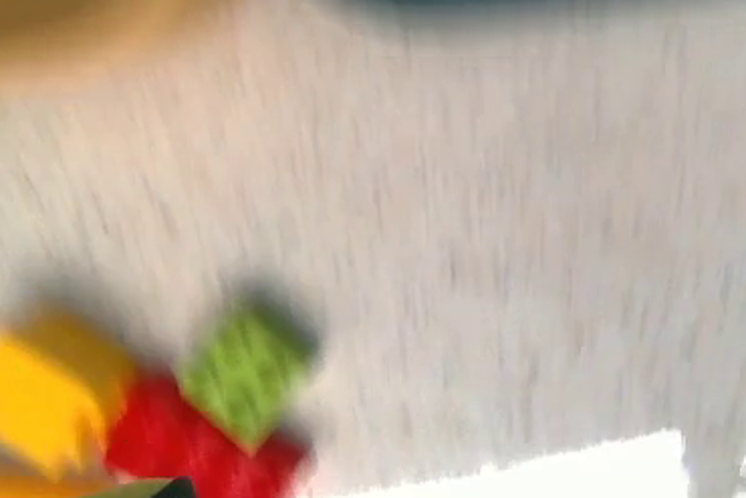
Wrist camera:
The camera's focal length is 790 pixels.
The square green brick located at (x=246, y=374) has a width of 37 mm.
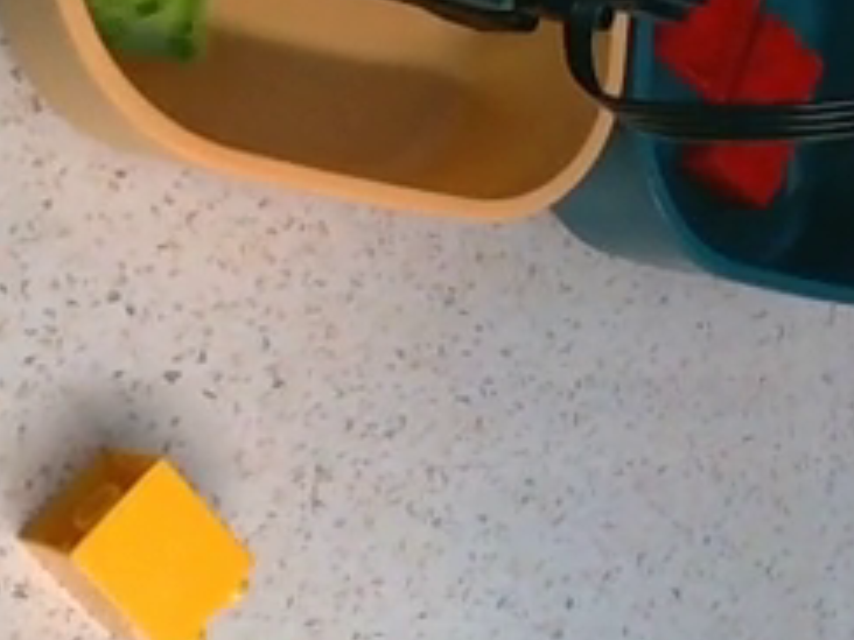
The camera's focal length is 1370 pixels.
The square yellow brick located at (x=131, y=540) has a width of 48 mm.
